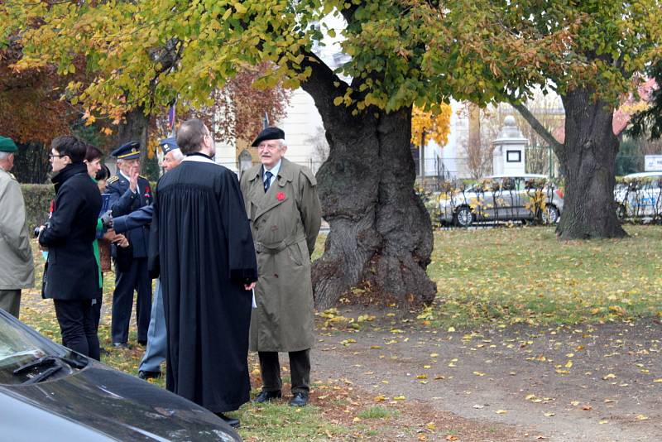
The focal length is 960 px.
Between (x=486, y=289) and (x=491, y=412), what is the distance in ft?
24.5

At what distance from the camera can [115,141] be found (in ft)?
119

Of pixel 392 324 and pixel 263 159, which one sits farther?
pixel 392 324

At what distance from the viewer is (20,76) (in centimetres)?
2428

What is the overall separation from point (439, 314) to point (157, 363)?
445cm

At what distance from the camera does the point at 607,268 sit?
55.8 feet

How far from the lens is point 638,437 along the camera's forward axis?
639 cm

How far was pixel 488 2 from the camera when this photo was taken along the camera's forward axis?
398 inches

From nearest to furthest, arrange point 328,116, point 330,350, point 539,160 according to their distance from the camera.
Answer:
1. point 330,350
2. point 328,116
3. point 539,160

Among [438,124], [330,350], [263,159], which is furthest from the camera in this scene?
[438,124]

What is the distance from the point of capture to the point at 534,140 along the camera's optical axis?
5341 cm

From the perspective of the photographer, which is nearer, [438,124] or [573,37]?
[573,37]

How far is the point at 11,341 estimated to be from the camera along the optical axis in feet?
13.4

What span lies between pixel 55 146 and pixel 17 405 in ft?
13.9

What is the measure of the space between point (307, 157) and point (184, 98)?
3709 cm

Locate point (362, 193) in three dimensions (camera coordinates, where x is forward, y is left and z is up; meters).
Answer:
(11.44, -0.38, 0.33)

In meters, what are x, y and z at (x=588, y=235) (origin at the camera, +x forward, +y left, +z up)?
(22.89, -6.13, -0.34)

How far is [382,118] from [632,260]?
28.9ft

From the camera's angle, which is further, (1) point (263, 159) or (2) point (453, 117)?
(2) point (453, 117)

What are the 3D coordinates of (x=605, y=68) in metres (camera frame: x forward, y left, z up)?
(11.12, -3.17, 1.76)

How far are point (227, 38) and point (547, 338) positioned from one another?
4552 mm

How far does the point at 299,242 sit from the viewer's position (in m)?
7.01

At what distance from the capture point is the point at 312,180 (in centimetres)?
706
